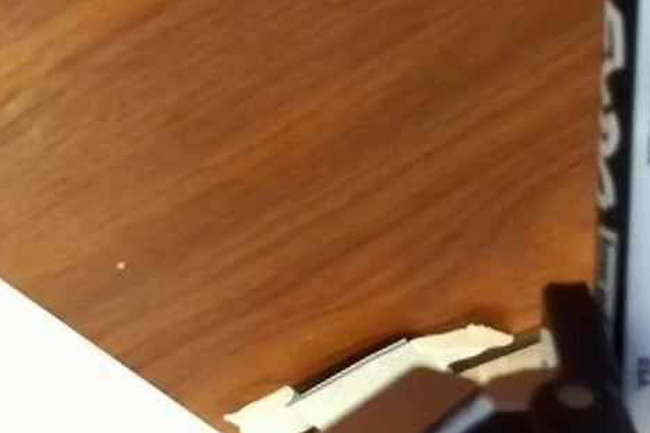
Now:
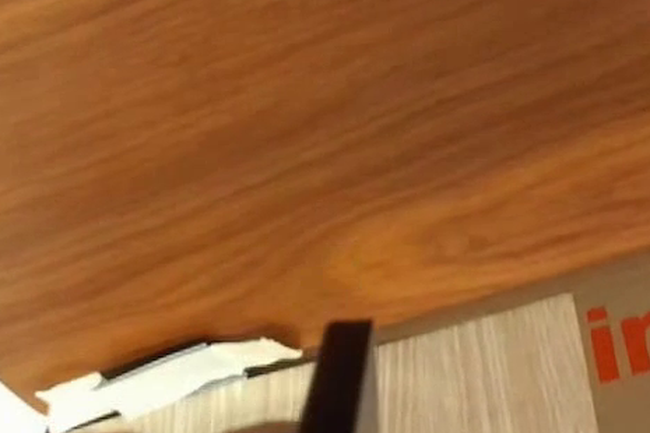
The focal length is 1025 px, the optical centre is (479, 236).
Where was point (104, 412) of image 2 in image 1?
[300, 430]
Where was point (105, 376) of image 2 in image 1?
[297, 389]
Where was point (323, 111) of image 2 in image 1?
[521, 37]
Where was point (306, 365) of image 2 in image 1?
[521, 348]
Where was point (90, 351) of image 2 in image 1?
[278, 362]
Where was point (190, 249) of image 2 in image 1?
[378, 230]
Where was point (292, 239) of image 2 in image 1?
[493, 203]
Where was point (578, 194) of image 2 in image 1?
out of view
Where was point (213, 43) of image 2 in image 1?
out of view
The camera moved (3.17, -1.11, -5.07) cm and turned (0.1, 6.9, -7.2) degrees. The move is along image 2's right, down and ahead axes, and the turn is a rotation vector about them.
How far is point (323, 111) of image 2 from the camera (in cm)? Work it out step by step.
Match in image 1: (521, 37)
Lens distortion: small
Without the rotation = (521, 37) rotated by (-0.1, -6.9, 7.2) degrees = (422, 38)
Parallax in x = 422 − 323 = 99 px
Pixels from centre = 422 − 479 = -57 px
Depth = (focal length × move right − pixels from centre × move ahead) / parallax = (1025 × 3.17 − (-57) × (-5.07)) / 99 = (3249.25 − 288.99) / 99 = 2960.26 / 99 = 29.9 cm
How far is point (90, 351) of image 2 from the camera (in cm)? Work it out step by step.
Match in image 1: (278, 362)
Lens distortion: small
Without the rotation = (278, 362) rotated by (-0.1, -6.9, 7.2) degrees = (131, 333)
Parallax in x = 131 − 90 = 41 px
Pixels from centre = 131 − 479 = -348 px
Depth = (focal length × move right − pixels from centre × move ahead) / parallax = (1025 × 3.17 − (-348) × (-5.07)) / 41 = (3249.25 − 1764.36) / 41 = 1484.89 / 41 = 36.2 cm
